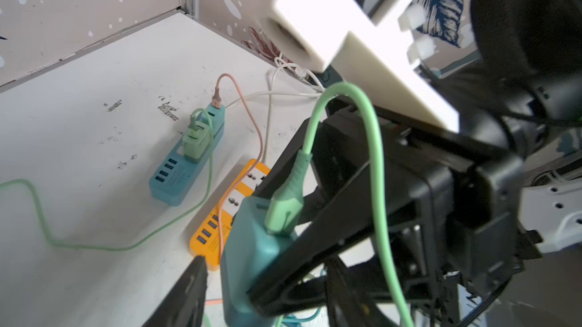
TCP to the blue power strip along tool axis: 20 centimetres
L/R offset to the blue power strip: 13 centimetres left
